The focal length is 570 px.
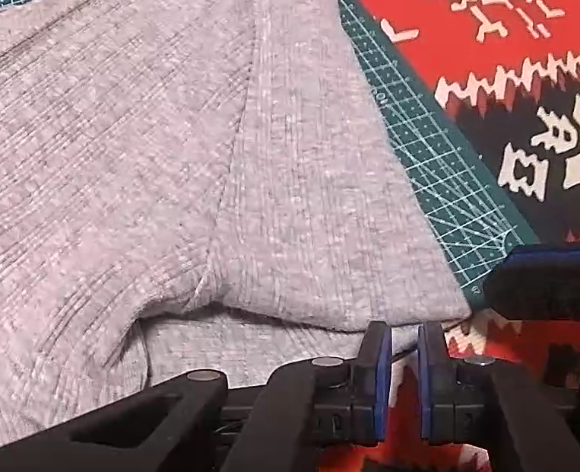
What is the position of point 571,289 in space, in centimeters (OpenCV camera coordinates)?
(7.6, 1.6, 14.0)

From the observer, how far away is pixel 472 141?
224mm

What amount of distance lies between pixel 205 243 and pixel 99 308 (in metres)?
0.036

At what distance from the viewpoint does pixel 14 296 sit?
146 millimetres

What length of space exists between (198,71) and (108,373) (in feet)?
0.345

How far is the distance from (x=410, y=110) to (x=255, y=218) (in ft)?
0.305

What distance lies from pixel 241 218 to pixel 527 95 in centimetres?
15.8

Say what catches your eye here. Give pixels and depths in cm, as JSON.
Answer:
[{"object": "grey ribbed garment", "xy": [70, 146], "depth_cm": 17.3}]

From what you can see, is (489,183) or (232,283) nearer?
(232,283)

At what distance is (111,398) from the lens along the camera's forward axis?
14.3 centimetres

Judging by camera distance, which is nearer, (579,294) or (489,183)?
(579,294)

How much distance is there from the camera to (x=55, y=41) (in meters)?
0.189

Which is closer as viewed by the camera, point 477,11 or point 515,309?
point 515,309

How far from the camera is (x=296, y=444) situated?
7.4cm

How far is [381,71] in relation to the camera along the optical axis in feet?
0.763

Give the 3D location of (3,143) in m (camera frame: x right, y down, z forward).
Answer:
(-0.096, -0.028, 0.168)

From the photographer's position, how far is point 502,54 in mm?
255

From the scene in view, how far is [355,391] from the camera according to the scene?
10.7 cm
